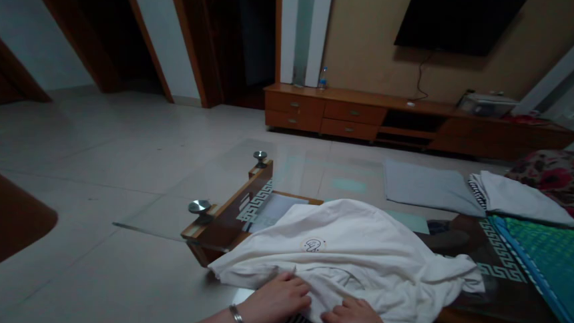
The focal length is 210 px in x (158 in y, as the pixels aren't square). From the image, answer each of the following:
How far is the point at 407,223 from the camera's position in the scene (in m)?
0.530

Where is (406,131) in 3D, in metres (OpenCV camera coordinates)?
(1.066, -0.354, 1.811)

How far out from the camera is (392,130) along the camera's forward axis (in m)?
1.837

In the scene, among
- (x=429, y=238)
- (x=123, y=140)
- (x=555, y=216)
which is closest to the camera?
(x=555, y=216)

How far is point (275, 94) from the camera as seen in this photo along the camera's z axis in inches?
73.42

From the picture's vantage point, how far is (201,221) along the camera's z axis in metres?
0.595

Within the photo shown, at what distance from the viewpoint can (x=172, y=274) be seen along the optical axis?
72.1cm

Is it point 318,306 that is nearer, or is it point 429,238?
point 318,306

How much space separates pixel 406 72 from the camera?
1.853 metres

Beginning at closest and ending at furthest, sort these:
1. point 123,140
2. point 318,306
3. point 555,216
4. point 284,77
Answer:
point 318,306, point 555,216, point 123,140, point 284,77

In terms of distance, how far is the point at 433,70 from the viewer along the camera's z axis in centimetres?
176.9

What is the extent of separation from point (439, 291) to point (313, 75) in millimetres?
2196

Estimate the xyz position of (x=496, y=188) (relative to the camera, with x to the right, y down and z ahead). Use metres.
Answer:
(0.699, 0.114, 0.600)

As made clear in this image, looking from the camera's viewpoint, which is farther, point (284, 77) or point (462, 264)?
point (284, 77)

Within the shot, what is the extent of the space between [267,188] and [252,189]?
0.740 feet

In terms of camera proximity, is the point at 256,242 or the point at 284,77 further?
the point at 284,77

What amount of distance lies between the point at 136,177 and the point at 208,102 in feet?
5.490

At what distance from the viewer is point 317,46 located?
1.898m

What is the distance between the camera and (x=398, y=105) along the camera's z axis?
1.793 metres

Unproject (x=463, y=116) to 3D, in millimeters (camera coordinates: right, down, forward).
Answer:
(1511, -512, 1693)

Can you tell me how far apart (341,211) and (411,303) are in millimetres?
255

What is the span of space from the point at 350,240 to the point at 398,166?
51.5 centimetres

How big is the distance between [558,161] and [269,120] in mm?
1875
